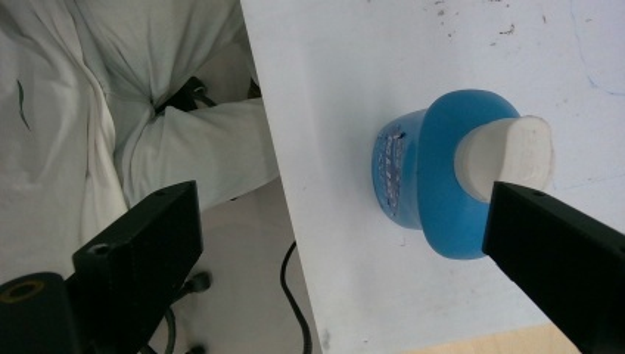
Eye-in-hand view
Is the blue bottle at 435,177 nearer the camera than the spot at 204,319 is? yes
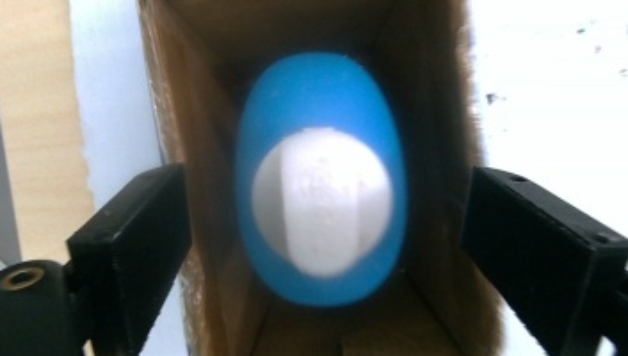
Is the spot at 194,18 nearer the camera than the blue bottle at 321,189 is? no
